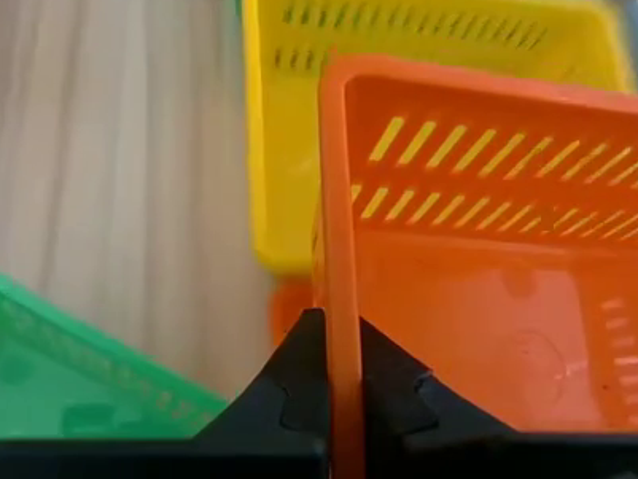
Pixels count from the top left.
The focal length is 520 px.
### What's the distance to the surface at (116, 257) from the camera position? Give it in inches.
8.2 inches

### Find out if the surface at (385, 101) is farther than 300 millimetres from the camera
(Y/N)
N

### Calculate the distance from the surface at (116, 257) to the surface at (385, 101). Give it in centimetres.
14.3 centimetres

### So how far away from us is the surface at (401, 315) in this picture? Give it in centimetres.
15.5 centimetres

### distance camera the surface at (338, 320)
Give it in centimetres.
8.6 centimetres

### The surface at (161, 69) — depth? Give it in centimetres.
23.7 centimetres

